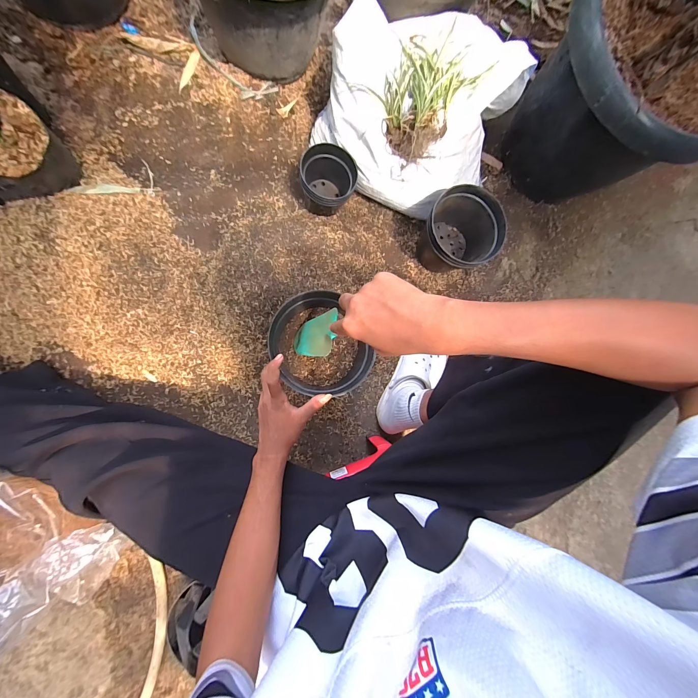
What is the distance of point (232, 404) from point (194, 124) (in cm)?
66.6

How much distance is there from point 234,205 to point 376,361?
20.04 inches

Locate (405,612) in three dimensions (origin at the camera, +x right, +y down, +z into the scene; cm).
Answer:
(5.4, 25.2, 28.1)

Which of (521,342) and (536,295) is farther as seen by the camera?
(536,295)

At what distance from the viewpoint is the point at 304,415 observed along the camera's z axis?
467mm

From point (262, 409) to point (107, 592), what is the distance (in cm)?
56.3

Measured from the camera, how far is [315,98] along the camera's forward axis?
29.50 inches

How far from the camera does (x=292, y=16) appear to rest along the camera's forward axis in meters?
0.565

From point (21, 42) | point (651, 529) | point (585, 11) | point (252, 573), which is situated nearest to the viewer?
point (651, 529)

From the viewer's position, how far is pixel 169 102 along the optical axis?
2.246 feet

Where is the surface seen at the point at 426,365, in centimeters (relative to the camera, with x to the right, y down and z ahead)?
(18.5, 3.9, 70.5)

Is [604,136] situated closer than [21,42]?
Yes

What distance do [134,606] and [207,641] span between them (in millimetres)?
458

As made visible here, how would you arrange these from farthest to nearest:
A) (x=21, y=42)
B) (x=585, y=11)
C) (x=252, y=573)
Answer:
(x=21, y=42), (x=585, y=11), (x=252, y=573)

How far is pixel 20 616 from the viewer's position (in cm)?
43.1

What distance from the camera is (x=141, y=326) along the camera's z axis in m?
0.624

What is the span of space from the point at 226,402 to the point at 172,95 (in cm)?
72.7

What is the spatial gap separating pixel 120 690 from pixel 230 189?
1.111 meters

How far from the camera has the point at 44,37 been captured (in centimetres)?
64.4

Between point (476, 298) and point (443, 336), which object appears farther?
point (476, 298)

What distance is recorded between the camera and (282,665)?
262mm

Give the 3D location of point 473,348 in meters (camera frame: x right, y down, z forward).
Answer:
(0.116, -0.001, 0.273)

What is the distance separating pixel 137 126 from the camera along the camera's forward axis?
671 millimetres
